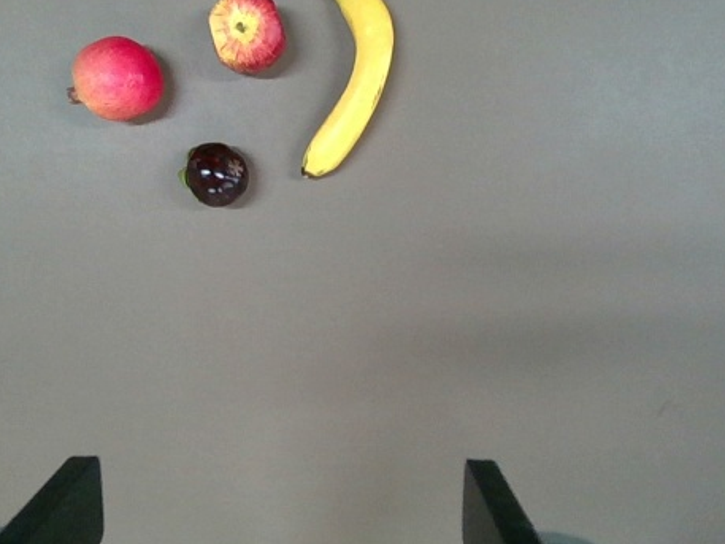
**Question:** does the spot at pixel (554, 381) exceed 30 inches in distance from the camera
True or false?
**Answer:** false

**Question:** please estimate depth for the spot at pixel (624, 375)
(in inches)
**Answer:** Close to 25.9 inches.

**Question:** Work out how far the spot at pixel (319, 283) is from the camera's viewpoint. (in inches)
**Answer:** Roughly 24.8 inches.

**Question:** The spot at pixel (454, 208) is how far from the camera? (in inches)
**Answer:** 24.6 inches or so.

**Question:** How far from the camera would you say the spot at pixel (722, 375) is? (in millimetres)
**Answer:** I'd say 662 millimetres.

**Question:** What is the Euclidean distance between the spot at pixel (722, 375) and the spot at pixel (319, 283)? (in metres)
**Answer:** Best guess: 0.429 metres.

